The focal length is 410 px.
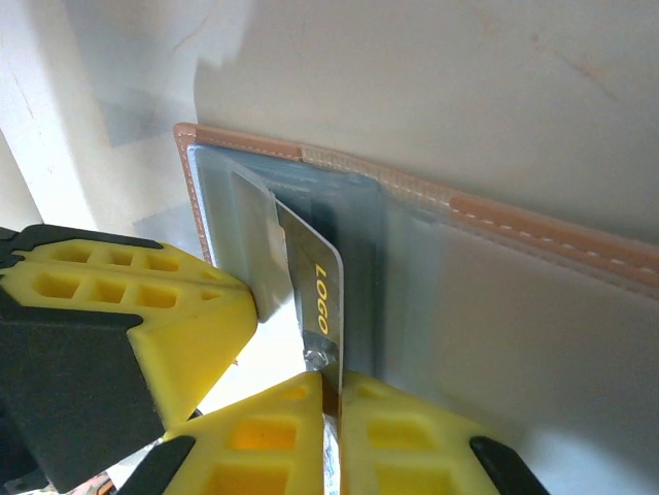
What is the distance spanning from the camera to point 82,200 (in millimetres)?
302

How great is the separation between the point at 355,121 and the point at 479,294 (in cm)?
4.3

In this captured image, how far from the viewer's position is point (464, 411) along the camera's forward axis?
9.4 centimetres

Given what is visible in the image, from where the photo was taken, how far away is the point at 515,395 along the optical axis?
82mm

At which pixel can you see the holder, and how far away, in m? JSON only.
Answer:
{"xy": [535, 233], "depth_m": 0.065}

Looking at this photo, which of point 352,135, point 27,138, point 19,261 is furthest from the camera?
point 27,138

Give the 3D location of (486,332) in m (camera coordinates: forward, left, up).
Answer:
(0.081, -0.032, -0.017)

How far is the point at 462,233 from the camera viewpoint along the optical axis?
0.08m

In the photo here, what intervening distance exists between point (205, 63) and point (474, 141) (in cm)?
8.3

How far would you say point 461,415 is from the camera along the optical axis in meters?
0.10

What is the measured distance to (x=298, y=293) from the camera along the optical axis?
95mm

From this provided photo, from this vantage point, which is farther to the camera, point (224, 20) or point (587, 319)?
point (224, 20)

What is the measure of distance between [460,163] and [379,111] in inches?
0.76

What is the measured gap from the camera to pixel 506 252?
71mm

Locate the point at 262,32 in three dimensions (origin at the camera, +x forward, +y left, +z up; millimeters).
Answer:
(93, 15, 50)

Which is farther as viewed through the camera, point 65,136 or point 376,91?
point 65,136

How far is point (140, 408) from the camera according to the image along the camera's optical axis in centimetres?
10.2

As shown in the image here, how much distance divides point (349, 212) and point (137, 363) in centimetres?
6.3
